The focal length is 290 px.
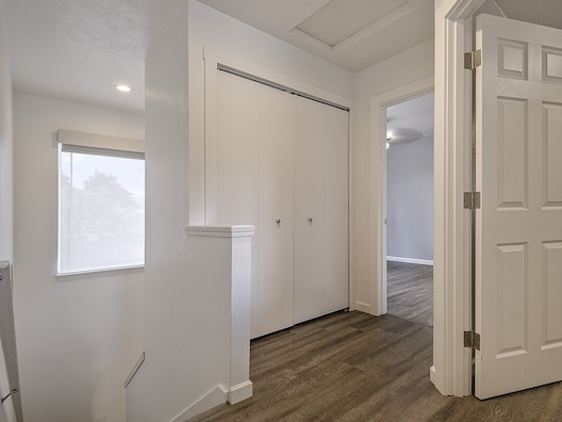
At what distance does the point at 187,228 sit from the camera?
2016 mm

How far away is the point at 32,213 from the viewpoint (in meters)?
3.41

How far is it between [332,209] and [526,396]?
1851 millimetres

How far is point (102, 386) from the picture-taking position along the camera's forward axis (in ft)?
12.4

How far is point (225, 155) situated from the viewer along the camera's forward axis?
2.20 metres

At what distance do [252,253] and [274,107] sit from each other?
4.06 feet

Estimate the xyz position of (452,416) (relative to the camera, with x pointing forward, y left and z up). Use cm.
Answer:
(141, -83, -99)

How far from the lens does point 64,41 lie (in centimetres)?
243

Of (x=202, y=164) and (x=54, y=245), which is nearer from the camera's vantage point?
(x=202, y=164)

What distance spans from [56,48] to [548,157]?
3734mm

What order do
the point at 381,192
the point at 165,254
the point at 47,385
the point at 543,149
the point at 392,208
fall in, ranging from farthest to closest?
the point at 392,208, the point at 47,385, the point at 381,192, the point at 165,254, the point at 543,149

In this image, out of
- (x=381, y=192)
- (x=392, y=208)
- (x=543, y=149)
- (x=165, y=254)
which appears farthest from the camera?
(x=392, y=208)

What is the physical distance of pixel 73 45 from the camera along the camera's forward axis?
250cm

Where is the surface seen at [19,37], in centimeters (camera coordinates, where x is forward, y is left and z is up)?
(237, 214, 141)

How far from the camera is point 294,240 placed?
8.53ft

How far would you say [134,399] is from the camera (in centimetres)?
285

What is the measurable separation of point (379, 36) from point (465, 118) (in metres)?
1.35

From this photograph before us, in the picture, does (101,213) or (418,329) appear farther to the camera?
(101,213)

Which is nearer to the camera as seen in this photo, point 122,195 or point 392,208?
point 122,195

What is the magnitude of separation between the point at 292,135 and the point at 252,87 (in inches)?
20.5

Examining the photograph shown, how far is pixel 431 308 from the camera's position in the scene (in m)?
3.02

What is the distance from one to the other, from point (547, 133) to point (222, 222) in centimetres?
207

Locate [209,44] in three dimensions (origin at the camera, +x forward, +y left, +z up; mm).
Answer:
(2090, 518, 1196)
